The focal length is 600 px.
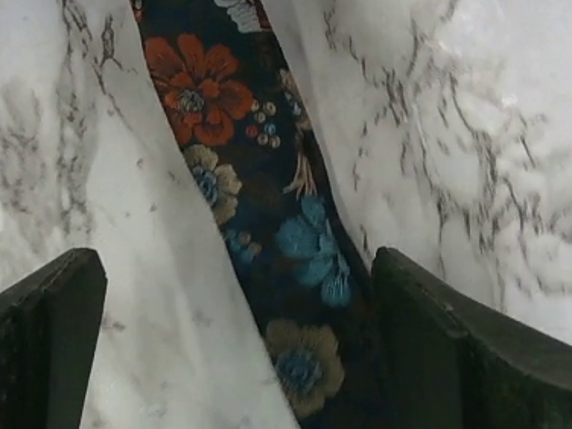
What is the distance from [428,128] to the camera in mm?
164

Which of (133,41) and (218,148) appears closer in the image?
(218,148)

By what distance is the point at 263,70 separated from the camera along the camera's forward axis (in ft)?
0.506

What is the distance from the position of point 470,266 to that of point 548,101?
4.8cm

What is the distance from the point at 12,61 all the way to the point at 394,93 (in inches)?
5.02

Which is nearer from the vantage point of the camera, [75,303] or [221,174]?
[75,303]

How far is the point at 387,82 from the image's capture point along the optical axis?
166 millimetres

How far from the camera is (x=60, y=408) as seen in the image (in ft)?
0.372

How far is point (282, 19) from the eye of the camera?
17.2cm

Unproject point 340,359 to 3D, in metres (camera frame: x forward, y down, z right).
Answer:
(0.157, 0.037, 0.014)

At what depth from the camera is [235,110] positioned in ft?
0.511

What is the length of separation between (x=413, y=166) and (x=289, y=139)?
0.036m

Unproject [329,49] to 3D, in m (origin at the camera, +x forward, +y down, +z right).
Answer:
(0.169, -0.047, 0.012)

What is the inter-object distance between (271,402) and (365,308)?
0.044 metres

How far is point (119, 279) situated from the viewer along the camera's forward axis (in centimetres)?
18.9

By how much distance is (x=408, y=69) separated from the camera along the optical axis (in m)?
0.164

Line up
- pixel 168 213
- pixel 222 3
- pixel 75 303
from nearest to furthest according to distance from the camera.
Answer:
pixel 75 303 < pixel 222 3 < pixel 168 213

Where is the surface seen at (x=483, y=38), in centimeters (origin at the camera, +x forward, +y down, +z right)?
(15.9, -4.7, 5.2)

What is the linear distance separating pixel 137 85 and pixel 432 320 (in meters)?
0.126

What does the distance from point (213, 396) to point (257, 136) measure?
82mm

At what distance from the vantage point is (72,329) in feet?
0.394

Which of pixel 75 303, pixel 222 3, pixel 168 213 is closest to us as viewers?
pixel 75 303

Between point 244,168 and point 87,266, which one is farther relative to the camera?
point 244,168
